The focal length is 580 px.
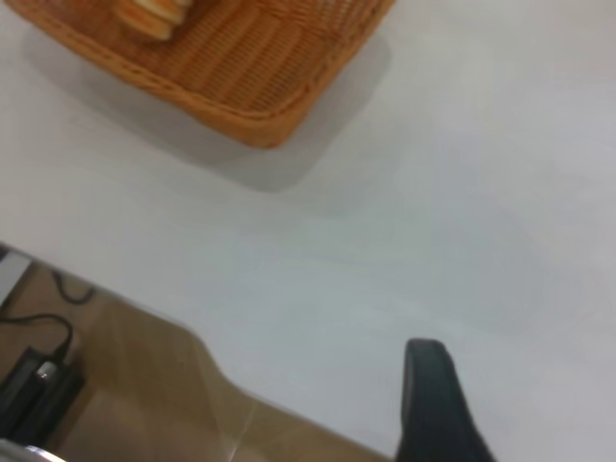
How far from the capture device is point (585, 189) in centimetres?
48.8

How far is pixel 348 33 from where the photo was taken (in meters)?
0.436

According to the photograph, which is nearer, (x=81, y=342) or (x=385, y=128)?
(x=385, y=128)

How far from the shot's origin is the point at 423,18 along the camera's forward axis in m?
0.556

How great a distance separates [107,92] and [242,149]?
13.2 centimetres

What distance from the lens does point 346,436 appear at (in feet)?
1.344

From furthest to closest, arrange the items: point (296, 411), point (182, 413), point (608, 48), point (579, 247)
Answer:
point (182, 413)
point (608, 48)
point (579, 247)
point (296, 411)

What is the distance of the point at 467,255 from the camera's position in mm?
463

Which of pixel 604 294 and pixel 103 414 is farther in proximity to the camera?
pixel 103 414

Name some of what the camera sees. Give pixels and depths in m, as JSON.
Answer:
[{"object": "basket", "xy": [250, 87], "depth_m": 0.510}, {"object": "floor", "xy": [144, 386], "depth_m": 1.222}]

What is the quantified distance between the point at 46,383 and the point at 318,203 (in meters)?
0.948

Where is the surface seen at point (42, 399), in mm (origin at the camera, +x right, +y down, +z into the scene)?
(-521, 330, 1184)

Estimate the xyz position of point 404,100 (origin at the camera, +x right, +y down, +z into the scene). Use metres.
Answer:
(0.090, -0.120, 0.520)

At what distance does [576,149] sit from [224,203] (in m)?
0.301

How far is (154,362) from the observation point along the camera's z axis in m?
1.239

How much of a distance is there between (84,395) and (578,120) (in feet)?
3.534

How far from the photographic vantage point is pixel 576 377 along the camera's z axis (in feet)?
1.403

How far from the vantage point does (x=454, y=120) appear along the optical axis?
20.18 inches
